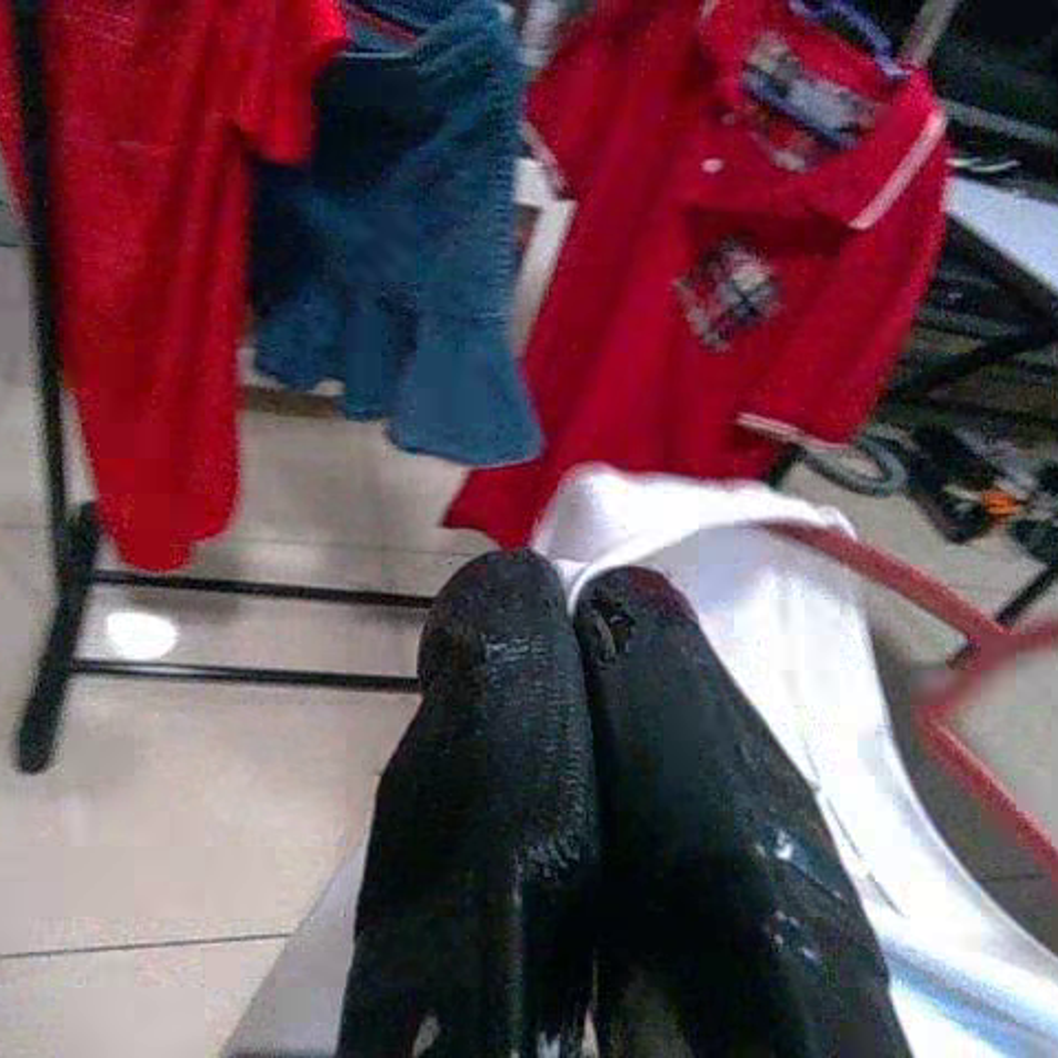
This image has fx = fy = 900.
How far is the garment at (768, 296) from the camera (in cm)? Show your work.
Actual span ≈ 31.1 cm
Opposite edges: (561, 255), (909, 325)
Apparent span = √((909 − 561)² + (325 − 255)²) = 355 px
Depth = focal length × actual span ÷ apparent span = 900 × 31.1 ÷ 355 = 78.8 cm
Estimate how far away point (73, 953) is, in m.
0.779
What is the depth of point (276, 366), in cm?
79.5
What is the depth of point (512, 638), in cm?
7.2
